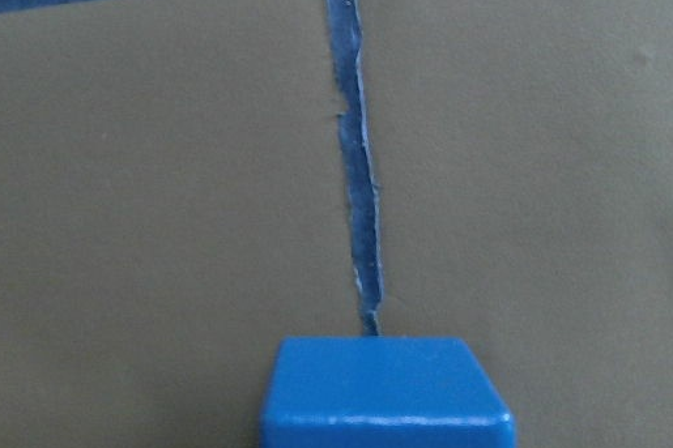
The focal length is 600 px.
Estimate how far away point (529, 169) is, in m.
0.168
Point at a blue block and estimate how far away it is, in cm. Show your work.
Location: (357, 405)
Endpoints: (264, 406), (506, 406)
Apparent size = 506 - 264 = 242 px
Actual size ≈ 4.9 cm
Depth = focal length * actual size / apparent size = 600 * 4.9 / 242 = 12.1 cm
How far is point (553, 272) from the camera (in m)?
0.167
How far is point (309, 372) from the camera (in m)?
0.141
